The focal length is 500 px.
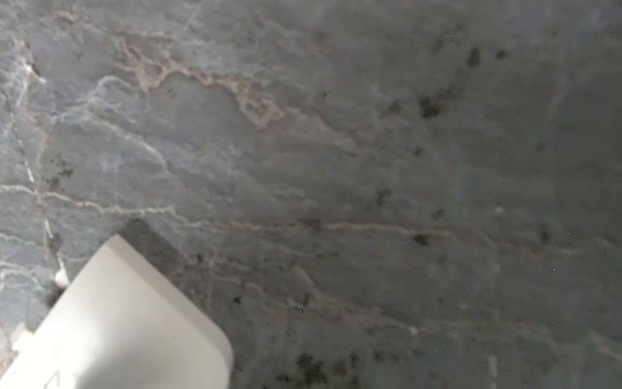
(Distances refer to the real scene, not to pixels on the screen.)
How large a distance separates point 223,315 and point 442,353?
41mm

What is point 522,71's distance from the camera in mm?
105

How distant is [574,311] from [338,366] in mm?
41

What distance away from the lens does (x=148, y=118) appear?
0.099 metres

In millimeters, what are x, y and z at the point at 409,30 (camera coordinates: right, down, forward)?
(16, -28, 102)

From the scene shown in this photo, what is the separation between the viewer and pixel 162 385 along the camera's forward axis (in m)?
0.094

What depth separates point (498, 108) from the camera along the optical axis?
105mm

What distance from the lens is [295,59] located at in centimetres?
10.1

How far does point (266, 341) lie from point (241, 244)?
1.9 centimetres

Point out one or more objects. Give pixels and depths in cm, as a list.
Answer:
- small white cover plate (127, 335): 9.2 cm

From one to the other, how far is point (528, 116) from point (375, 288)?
0.039 m

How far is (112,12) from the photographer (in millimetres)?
96

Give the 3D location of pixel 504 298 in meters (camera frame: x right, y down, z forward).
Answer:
(0.032, 0.017, 0.109)

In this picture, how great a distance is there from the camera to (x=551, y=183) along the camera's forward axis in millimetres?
107

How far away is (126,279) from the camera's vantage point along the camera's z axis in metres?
0.093
